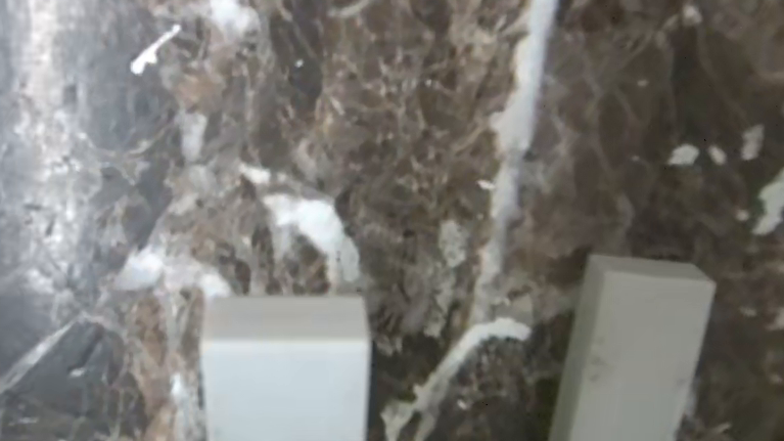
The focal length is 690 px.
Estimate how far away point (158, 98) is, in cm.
11.0
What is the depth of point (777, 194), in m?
0.11
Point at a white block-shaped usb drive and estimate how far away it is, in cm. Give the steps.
Pixel: (646, 303)
Edge pixels: (556, 406), (675, 434)
Size in pixels = sqrt((675 - 556)^2 + (434 - 406)^2) = 122 px
True size: about 2.0 cm
Distance = focal length * true size / size in pixels = 690 * 2.0 / 122 = 11.3 cm
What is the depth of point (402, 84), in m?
0.11
